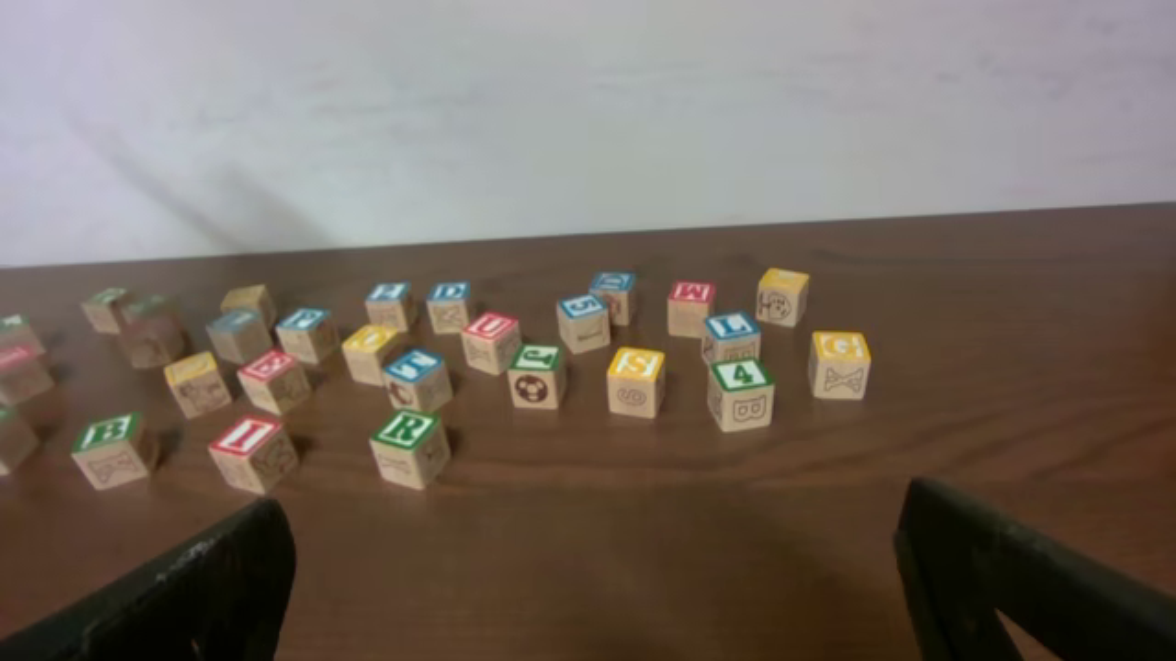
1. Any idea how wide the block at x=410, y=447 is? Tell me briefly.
It measures about 1.9 inches.
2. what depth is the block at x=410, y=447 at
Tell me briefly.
That's 12.5 inches.
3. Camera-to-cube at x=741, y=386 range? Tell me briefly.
Around 13.3 inches.
